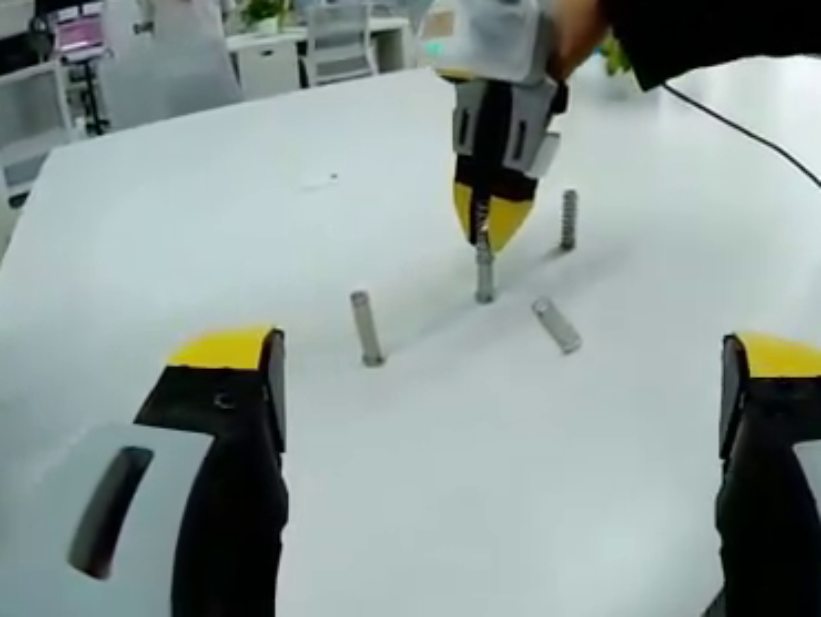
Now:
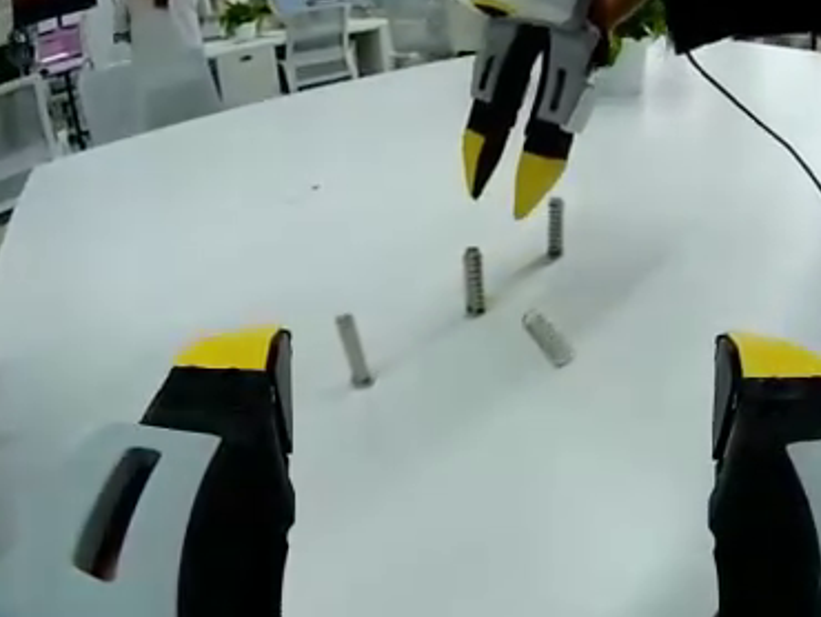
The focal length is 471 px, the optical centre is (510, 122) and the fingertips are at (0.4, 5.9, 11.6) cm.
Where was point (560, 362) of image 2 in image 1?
[568, 349]
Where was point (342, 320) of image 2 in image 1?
[357, 297]
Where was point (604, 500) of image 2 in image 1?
[608, 484]
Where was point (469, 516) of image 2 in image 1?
[473, 494]
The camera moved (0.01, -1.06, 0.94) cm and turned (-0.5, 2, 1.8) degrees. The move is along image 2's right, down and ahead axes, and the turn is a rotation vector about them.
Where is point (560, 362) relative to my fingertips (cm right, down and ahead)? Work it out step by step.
Match in image 1: (568, 349)
Lens distortion: too large to triangulate
Estimated depth ≈ 28.9 cm
Right of the camera ≈ 3.4 cm
Down from the camera ≈ 16.3 cm
Offset = (right, down, depth) − fingertips = (3.4, 16.3, 28.9) − (0.4, 5.9, 11.6) = (3.0, 10.4, 17.3) cm
Is that point where the fingertips would close? no
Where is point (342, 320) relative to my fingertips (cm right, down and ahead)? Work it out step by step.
Match in image 1: (357, 297)
Lens distortion: too large to triangulate
Estimated depth ≈ 25.3 cm
Right of the camera ≈ -10.1 cm
Down from the camera ≈ 11.9 cm
Offset = (right, down, depth) − fingertips = (-10.1, 11.9, 25.3) − (0.4, 5.9, 11.6) = (-10.5, 6.0, 13.7) cm
Is that point where the fingertips would close? no
